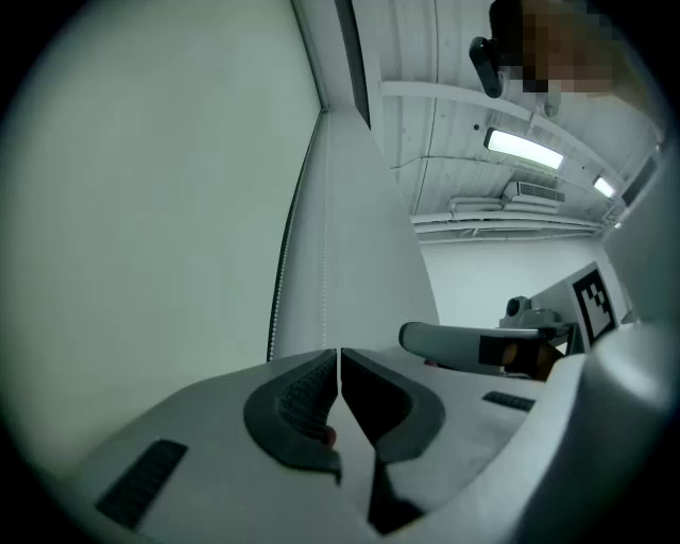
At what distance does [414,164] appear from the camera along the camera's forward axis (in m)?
1.449

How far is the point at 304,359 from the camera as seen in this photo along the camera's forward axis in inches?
3.38

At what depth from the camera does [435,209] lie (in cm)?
200.5

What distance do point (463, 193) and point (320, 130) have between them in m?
2.129

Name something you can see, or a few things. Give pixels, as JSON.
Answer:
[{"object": "chain", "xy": [325, 211]}]

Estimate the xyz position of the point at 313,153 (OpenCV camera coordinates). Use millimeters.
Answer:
(-85, -383, 449)

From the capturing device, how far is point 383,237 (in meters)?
0.258

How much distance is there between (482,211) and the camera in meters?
1.547

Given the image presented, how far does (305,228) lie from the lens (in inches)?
11.70

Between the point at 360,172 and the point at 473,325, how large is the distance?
2.215m

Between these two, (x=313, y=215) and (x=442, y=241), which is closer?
(x=313, y=215)

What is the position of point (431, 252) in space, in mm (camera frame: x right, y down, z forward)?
(1255, -259, 2009)

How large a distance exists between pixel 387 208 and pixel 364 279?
151mm

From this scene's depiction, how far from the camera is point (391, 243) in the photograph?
249 mm

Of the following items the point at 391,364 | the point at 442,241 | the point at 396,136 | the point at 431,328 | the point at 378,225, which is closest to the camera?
the point at 391,364

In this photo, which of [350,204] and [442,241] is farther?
[442,241]

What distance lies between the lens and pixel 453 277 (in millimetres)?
1837

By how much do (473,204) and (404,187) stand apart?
3.141 feet
